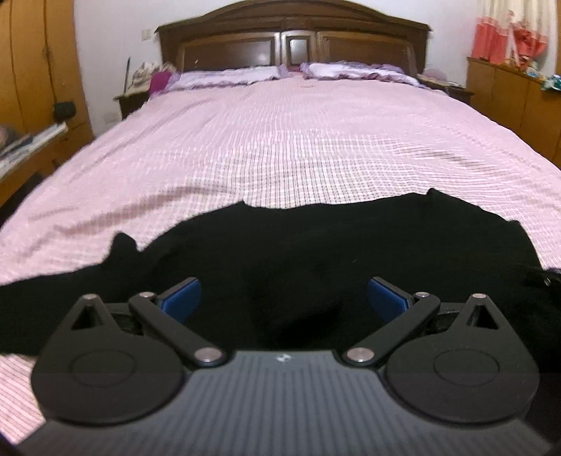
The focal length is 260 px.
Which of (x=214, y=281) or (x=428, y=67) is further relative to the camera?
(x=428, y=67)

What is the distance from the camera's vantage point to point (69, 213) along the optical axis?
1.059 feet

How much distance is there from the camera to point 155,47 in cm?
164.0

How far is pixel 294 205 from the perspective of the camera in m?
0.32

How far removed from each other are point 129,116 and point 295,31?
134.5cm

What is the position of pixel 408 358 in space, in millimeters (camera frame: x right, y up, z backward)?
(33, -37, -55)

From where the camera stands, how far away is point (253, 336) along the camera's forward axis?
0.585ft

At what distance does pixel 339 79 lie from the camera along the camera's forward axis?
125.1 cm

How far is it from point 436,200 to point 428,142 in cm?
25.1

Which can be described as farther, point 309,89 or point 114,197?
point 309,89

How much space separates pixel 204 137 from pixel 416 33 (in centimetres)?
206.7

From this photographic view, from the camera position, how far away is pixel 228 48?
1599mm

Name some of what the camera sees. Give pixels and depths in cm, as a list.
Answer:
- bed (281,140): 47.4 cm
- black garment (316,253): 24.8 cm

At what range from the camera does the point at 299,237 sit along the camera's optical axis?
0.27m

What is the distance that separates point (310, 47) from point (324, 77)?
614 mm

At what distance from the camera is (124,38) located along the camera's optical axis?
1542 mm

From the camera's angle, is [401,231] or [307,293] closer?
[307,293]

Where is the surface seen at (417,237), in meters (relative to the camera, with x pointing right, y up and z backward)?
(0.143, -0.023, -0.254)
